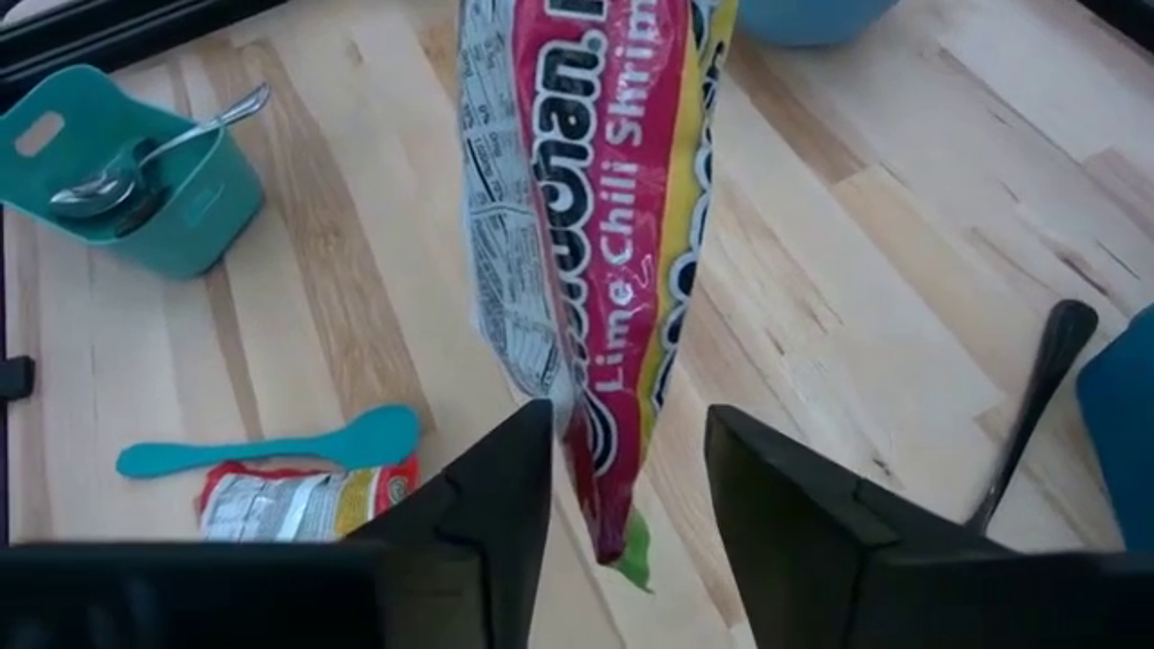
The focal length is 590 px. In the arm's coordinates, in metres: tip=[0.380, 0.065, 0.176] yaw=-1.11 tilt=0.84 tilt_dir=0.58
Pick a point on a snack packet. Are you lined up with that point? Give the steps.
Snack packet: at (282, 503)
Where the gripper would land if it went straight down: (633, 427)
Error right in the image ~ -0.169 m
Error up in the image ~ 0.016 m, ignoring height (the point only appears below the landing spot because of the viewpoint)
Image right, in the arm's axes = (cos(yaw), sin(yaw)) = (cos(-1.11), sin(-1.11)) = (0.445, -0.896)
Image up, in the arm's axes = (-sin(yaw), cos(yaw)) = (0.896, 0.445)
Move = error right * image right + error up * image up = -0.169 * (0.445, -0.896) + 0.016 * (0.896, 0.445) = (-0.061, 0.159) m
Target = tip + move = (0.380, 0.065) + (-0.061, 0.159) = (0.319, 0.224) m
Distance to move = sqrt((-0.061)**2 + 0.159**2) = 0.170 m
Lined up (within 0.02 m)? 0.170 >= 0.02, so no
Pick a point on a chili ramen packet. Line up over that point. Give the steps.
Chili ramen packet: at (586, 73)
Where the gripper would land if it went straight down: (633, 427)
Error right in the image ~ -0.004 m
Error up in the image ~ 0.038 m
Image right, in the arm's axes = (cos(yaw), sin(yaw)) = (cos(-1.11), sin(-1.11)) = (0.445, -0.896)
Image up, in the arm's axes = (-sin(yaw), cos(yaw)) = (0.896, 0.445)
Move = error right * image right + error up * image up = -0.004 * (0.445, -0.896) + 0.038 * (0.896, 0.445) = (0.032, 0.020) m
Target = tip + move = (0.380, 0.065) + (0.032, 0.020) = (0.412, 0.085) m
Distance to move = sqrt(0.032**2 + 0.020**2) = 0.038 m
Lined up before moving (within 0.02 m)? 0.038 >= 0.02, so no
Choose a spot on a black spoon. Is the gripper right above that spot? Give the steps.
Black spoon: at (1071, 323)
Where the gripper would land if it went straight down: (633, 427)
Error right in the image ~ 0.220 m
Error up in the image ~ 0.104 m
Image right, in the arm's axes = (cos(yaw), sin(yaw)) = (cos(-1.11), sin(-1.11)) = (0.445, -0.896)
Image up, in the arm's axes = (-sin(yaw), cos(yaw)) = (0.896, 0.445)
Move = error right * image right + error up * image up = 0.220 * (0.445, -0.896) + 0.104 * (0.896, 0.445) = (0.191, -0.151) m
Target = tip + move = (0.380, 0.065) + (0.191, -0.151) = (0.571, -0.086) m
Distance to move = sqrt(0.191**2 + (-0.151)**2) = 0.243 m
Lined up (within 0.02 m)? 0.243 >= 0.02, so no
